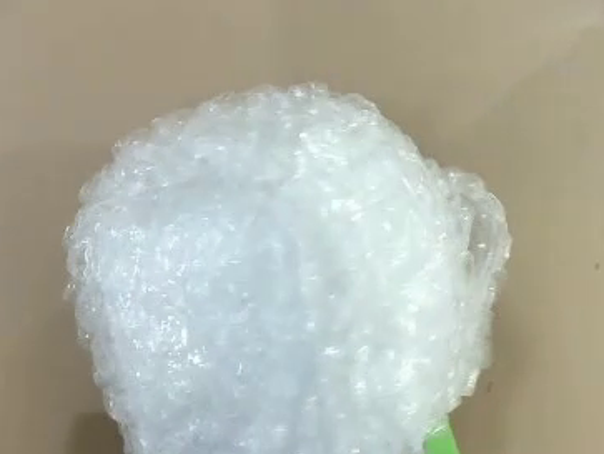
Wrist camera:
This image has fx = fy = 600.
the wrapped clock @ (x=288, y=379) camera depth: 10.4 centimeters
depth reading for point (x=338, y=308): 10.3 centimeters
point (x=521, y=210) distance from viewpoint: 19.9 centimeters
